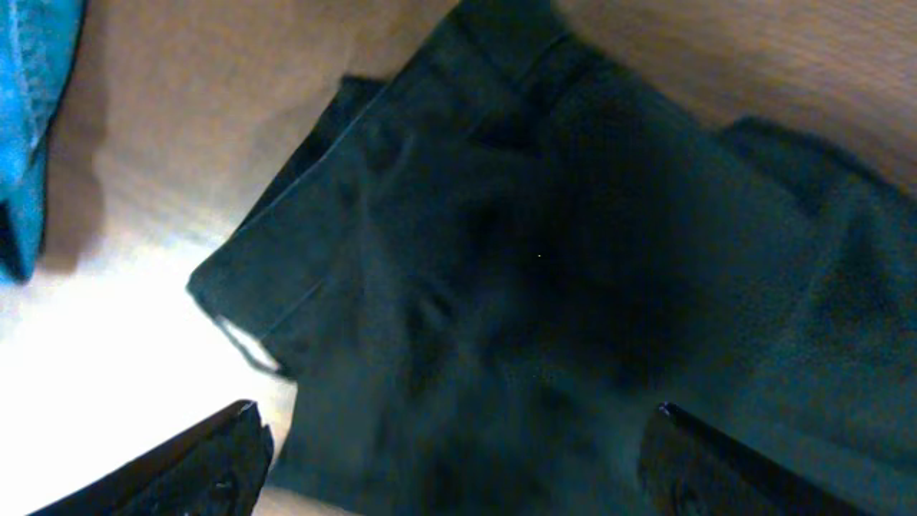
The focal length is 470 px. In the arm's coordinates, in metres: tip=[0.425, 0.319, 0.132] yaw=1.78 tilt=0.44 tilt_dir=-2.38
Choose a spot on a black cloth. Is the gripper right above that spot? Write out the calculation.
Black cloth: at (526, 260)
Going straight down, the gripper lands at: (522, 312)
Offset right in the image: about 0.002 m
Offset up in the image: about 0.025 m
Image right, in the arm's axes = (cos(yaw), sin(yaw)) = (cos(1.78), sin(1.78)) = (-0.208, 0.978)
Image up, in the arm's axes = (-sin(yaw), cos(yaw)) = (-0.978, -0.208)
Move = offset right * image right + offset up * image up = 0.002 * (-0.208, 0.978) + 0.025 * (-0.978, -0.208) = (-0.025, -0.003) m
New position = tip + move = (0.425, 0.319) + (-0.025, -0.003) = (0.400, 0.316) m
Distance to move = sqrt((-0.025)^2 + (-0.003)^2) = 0.025 m
Lined up (within 0.02 m)? 0.025 >= 0.02, so no
